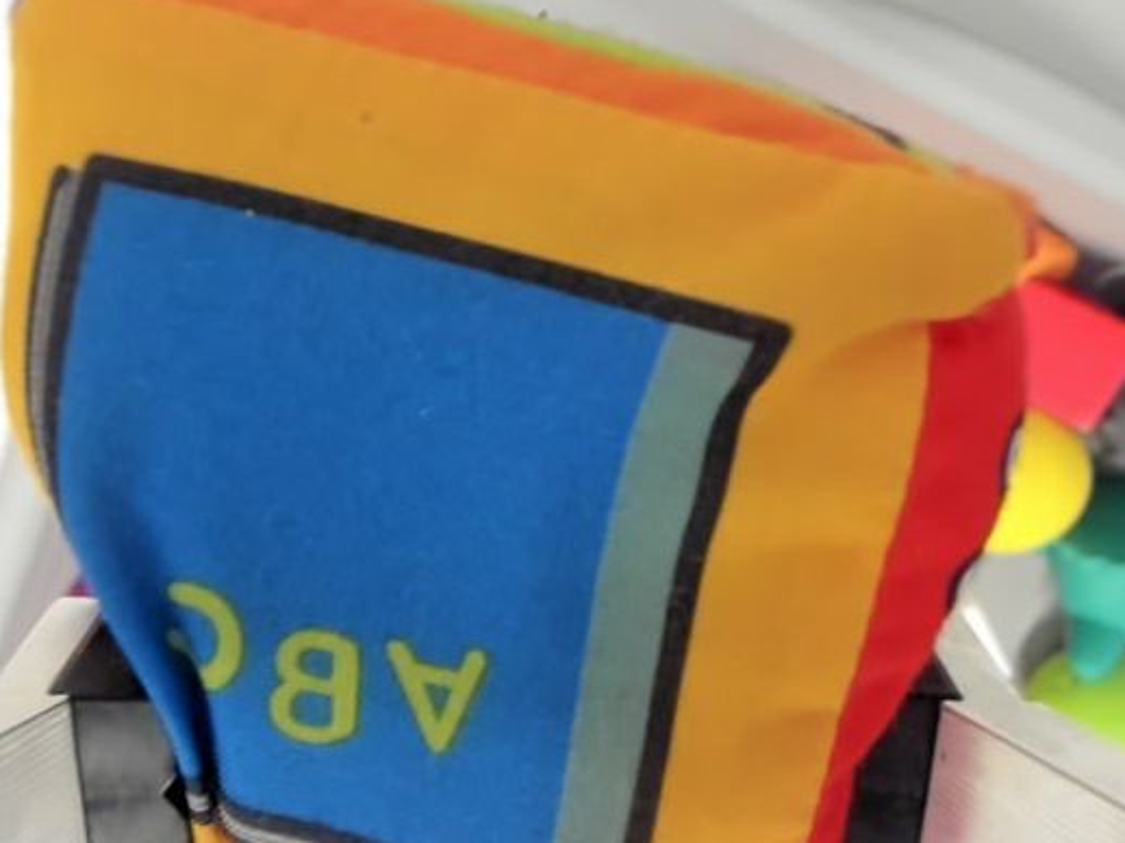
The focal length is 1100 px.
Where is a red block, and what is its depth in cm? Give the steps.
Location: (1086, 350)
Edges: (1038, 410), (1091, 303)
Size in pixels = sqrt((1091 - 1038)^2 + (410 - 303)^2) = 119 px
True size ≈ 4.3 cm
Depth = focal length * true size / size in pixels = 1100 * 4.3 / 119 = 39.7 cm
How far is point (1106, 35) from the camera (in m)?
0.398
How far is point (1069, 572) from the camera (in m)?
0.430
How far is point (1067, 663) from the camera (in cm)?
45.6
